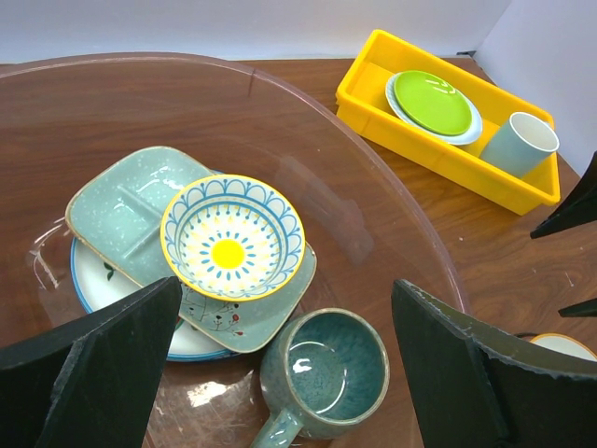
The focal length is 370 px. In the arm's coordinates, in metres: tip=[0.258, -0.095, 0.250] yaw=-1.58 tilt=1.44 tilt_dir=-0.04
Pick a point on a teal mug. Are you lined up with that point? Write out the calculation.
Teal mug: pixel (324, 375)
Going straight down, the gripper lands at: (233, 392)
Offset right in the image: about 0.086 m
Offset up in the image: about 0.017 m
Image right, in the arm's axes = (cos(yaw), sin(yaw)) = (cos(-1.58), sin(-1.58)) = (-0.009, -1.000)
Image up, in the arm's axes = (-sin(yaw), cos(yaw)) = (1.000, -0.009)
Move = offset right * image right + offset up * image up = 0.086 * (-0.009, -1.000) + 0.017 * (1.000, -0.009) = (0.016, -0.086) m
Goal = tip + move = (0.258, -0.095) + (0.016, -0.086) = (0.274, -0.181) m
Length of the move = sqrt(0.016^2 + (-0.086)^2) = 0.087 m
Lined up (within 0.02 m)? 0.087 >= 0.02, so no
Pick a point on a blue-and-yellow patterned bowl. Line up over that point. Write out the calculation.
Blue-and-yellow patterned bowl: pixel (230, 232)
Going straight down, the gripper lands at: (233, 392)
Offset right in the image: about -0.022 m
Offset up in the image: about 0.132 m
Image right, in the arm's axes = (cos(yaw), sin(yaw)) = (cos(-1.58), sin(-1.58)) = (-0.009, -1.000)
Image up, in the arm's axes = (-sin(yaw), cos(yaw)) = (1.000, -0.009)
Move = offset right * image right + offset up * image up = -0.022 * (-0.009, -1.000) + 0.132 * (1.000, -0.009) = (0.132, 0.021) m
Goal = tip + move = (0.258, -0.095) + (0.132, 0.021) = (0.390, -0.074) m
Length of the move = sqrt(0.132^2 + 0.021^2) = 0.134 m
Lined up before moving (within 0.02 m)? 0.134 >= 0.02, so no
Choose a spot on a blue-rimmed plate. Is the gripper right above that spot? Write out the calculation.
Blue-rimmed plate: pixel (100, 285)
Going straight down, the gripper lands at: (233, 392)
Offset right in the image: about -0.124 m
Offset up in the image: about 0.067 m
Image right, in the arm's axes = (cos(yaw), sin(yaw)) = (cos(-1.58), sin(-1.58)) = (-0.009, -1.000)
Image up, in the arm's axes = (-sin(yaw), cos(yaw)) = (1.000, -0.009)
Move = offset right * image right + offset up * image up = -0.124 * (-0.009, -1.000) + 0.067 * (1.000, -0.009) = (0.068, 0.123) m
Goal = tip + move = (0.258, -0.095) + (0.068, 0.123) = (0.326, 0.028) m
Length of the move = sqrt(0.068^2 + 0.123^2) = 0.141 m
Lined up (within 0.02 m)? 0.141 >= 0.02, so no
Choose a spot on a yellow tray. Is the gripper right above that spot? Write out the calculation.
Yellow tray: pixel (364, 107)
Going straight down, the gripper lands at: (233, 392)
Offset right in the image: about 0.144 m
Offset up in the image: about 0.381 m
Image right, in the arm's axes = (cos(yaw), sin(yaw)) = (cos(-1.58), sin(-1.58)) = (-0.009, -1.000)
Image up, in the arm's axes = (-sin(yaw), cos(yaw)) = (1.000, -0.009)
Move = offset right * image right + offset up * image up = 0.144 * (-0.009, -1.000) + 0.381 * (1.000, -0.009) = (0.380, -0.147) m
Goal = tip + move = (0.258, -0.095) + (0.380, -0.147) = (0.638, -0.242) m
Length of the move = sqrt(0.380^2 + (-0.147)^2) = 0.407 m
Lined up (within 0.02 m)? 0.407 >= 0.02, so no
